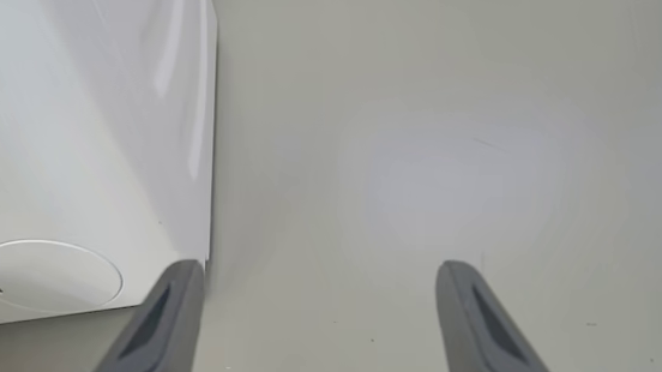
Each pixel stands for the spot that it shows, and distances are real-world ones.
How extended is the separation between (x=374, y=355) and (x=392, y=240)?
102 mm

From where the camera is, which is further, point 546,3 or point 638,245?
point 546,3

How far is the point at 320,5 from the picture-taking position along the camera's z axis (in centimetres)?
73.5

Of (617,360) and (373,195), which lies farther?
(373,195)

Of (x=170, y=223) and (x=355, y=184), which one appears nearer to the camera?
(x=170, y=223)

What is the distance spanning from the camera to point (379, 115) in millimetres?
597

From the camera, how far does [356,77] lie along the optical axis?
0.641m

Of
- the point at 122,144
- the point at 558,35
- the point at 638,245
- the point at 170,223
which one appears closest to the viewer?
the point at 122,144

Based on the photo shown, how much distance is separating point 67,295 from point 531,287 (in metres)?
0.349

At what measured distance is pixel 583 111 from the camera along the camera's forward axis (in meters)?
0.573

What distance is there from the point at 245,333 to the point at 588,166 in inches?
12.85

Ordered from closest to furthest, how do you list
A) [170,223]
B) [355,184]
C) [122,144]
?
[122,144] → [170,223] → [355,184]

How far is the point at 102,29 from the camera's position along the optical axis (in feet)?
1.026

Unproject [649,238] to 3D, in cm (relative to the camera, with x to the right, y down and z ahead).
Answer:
(24.9, 4.1, 47.6)

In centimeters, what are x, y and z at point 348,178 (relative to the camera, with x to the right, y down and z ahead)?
(1.6, -0.6, 54.9)

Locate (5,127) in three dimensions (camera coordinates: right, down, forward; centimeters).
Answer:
(-17.2, -3.1, 30.5)

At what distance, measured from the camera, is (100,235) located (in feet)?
1.253

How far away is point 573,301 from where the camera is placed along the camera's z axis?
448mm

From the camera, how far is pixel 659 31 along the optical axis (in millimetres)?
636

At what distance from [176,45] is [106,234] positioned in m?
0.170

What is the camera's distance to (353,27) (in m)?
0.700

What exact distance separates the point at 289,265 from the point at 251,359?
85mm

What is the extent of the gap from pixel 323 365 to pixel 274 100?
30.1cm
